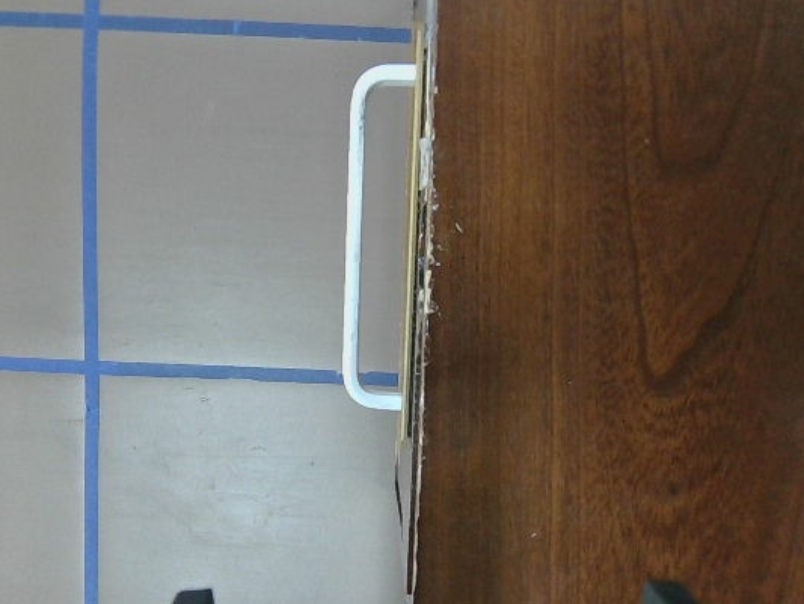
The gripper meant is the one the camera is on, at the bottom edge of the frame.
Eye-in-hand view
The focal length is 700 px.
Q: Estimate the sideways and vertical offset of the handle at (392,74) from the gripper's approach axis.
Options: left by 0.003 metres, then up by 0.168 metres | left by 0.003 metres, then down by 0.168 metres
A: left by 0.003 metres, then up by 0.168 metres
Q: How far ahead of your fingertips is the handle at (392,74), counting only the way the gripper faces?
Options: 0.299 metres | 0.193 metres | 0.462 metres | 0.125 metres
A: 0.193 metres
